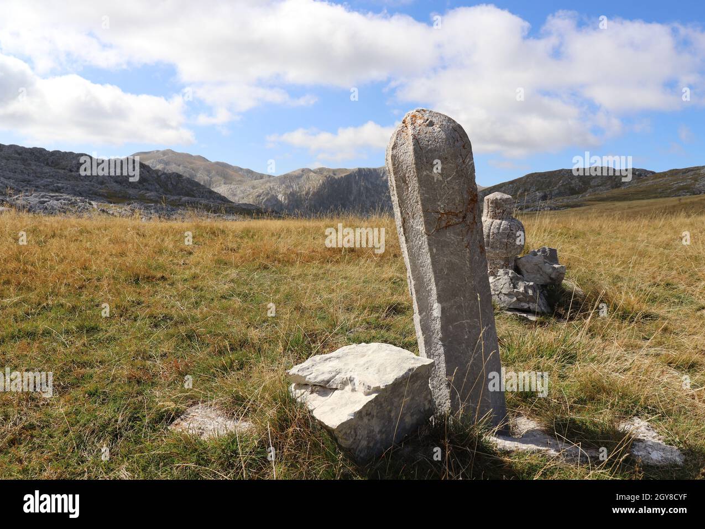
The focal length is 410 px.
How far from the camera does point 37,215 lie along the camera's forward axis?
10125 mm

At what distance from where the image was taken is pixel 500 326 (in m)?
5.42

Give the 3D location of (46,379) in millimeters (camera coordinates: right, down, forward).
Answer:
(-2837, 1069, 3846)

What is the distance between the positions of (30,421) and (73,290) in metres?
2.95

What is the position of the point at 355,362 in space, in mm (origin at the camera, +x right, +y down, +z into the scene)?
(24, 706, 2969)

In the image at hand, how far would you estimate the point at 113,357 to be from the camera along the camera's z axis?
4246 millimetres

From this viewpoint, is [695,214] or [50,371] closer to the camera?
[50,371]

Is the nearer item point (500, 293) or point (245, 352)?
point (245, 352)

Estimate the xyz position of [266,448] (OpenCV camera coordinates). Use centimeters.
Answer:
(-57, 121, 273)

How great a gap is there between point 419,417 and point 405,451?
265 mm

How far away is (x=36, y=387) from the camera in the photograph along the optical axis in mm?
3744

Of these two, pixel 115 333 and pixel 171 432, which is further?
pixel 115 333

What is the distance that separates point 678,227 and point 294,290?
10918mm

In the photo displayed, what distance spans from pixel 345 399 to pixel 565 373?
8.25 ft

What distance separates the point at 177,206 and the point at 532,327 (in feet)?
93.2

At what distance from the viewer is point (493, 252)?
653cm

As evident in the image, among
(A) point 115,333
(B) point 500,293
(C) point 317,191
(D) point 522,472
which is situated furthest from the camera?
(C) point 317,191

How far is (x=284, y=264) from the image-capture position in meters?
7.37

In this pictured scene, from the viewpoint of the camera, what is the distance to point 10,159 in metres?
44.0

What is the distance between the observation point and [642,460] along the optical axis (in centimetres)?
283

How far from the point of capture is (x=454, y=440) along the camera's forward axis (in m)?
2.73

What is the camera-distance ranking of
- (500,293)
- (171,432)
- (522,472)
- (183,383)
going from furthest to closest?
(500,293) → (183,383) → (171,432) → (522,472)
